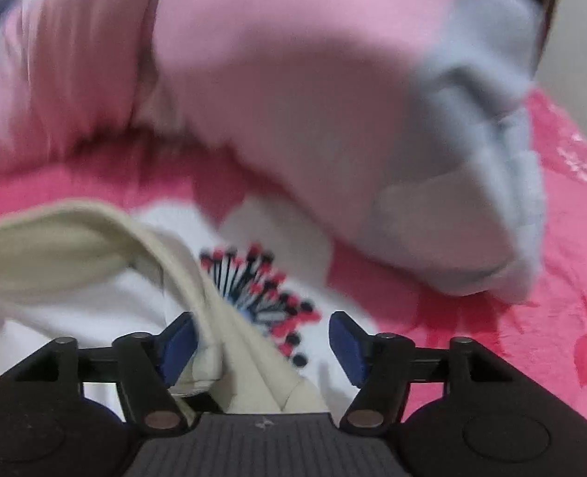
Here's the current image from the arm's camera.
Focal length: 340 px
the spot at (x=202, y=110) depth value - 21.2 centimetres
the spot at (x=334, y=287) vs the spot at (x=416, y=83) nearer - the spot at (x=416, y=83)
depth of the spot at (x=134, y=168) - 30.1 centimetres
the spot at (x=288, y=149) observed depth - 19.5 centimetres
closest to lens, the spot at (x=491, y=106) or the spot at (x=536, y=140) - the spot at (x=491, y=106)
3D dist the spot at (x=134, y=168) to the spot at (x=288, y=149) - 18.4 centimetres
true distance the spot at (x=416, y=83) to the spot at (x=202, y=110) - 14.3 centimetres
